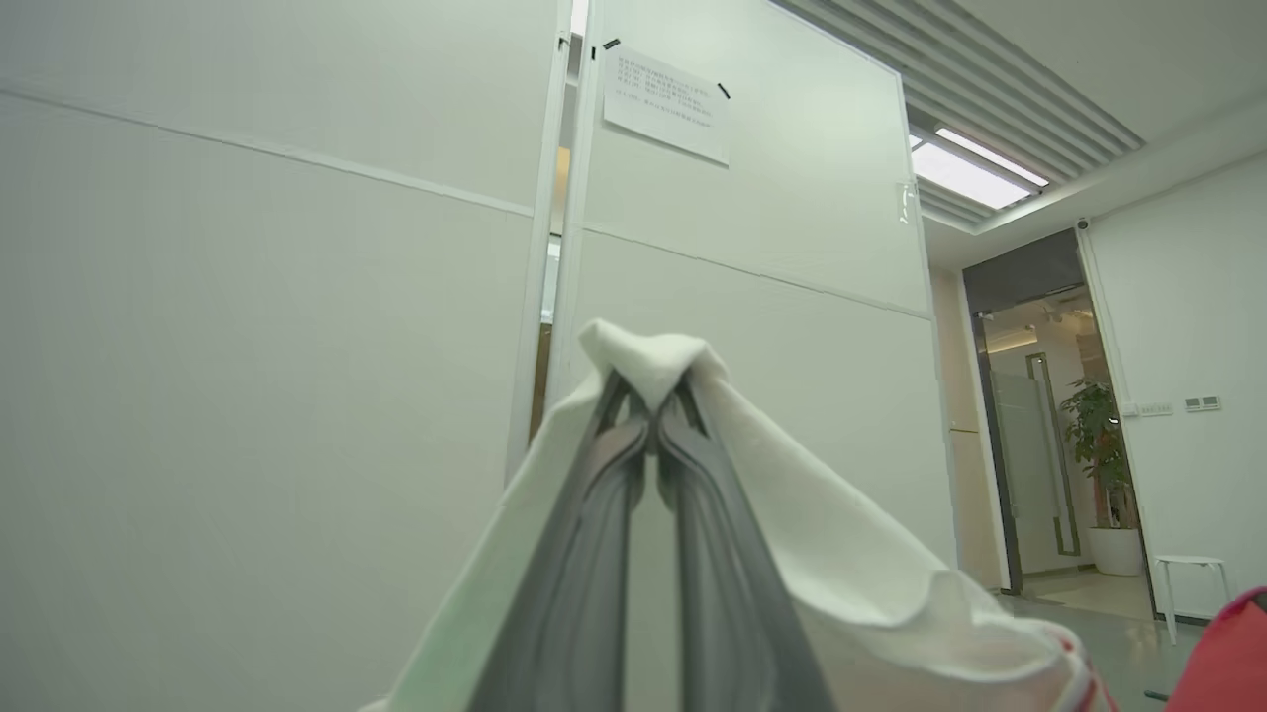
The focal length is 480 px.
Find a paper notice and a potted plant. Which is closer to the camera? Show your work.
Paper notice: at (665, 105), depth ≈ 102.3 cm
Potted plant: at (1095, 425), depth ≈ 346.4 cm
Depths: 102.3 < 346.4
Answer: paper notice
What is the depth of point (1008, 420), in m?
3.722
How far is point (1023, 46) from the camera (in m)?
2.028
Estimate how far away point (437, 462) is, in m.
0.690
